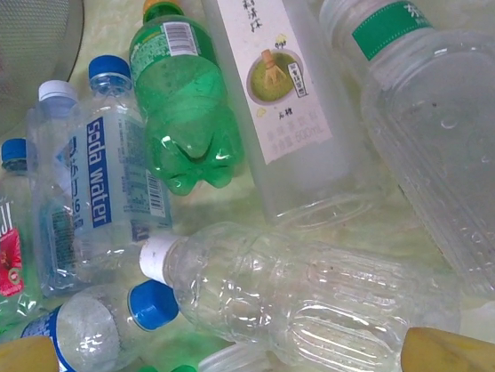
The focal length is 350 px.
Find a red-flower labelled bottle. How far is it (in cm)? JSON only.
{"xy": [12, 278], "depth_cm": 26.2}
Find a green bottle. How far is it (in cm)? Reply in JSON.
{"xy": [193, 140], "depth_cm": 19.5}
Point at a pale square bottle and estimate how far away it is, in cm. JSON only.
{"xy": [431, 82], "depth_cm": 13.9}
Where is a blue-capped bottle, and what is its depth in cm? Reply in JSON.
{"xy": [122, 204], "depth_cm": 21.6}
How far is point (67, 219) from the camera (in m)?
0.247
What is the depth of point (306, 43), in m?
0.170
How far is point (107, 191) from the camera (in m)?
0.219
